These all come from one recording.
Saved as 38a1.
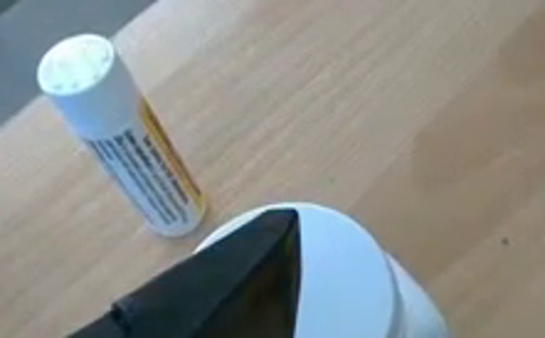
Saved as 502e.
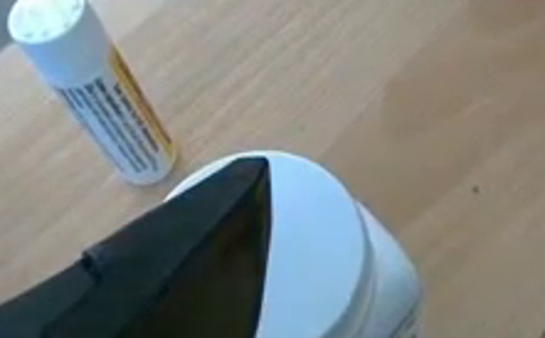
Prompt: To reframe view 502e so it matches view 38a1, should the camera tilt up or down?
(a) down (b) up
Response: b

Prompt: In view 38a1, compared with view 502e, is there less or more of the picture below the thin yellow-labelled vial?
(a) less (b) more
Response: a

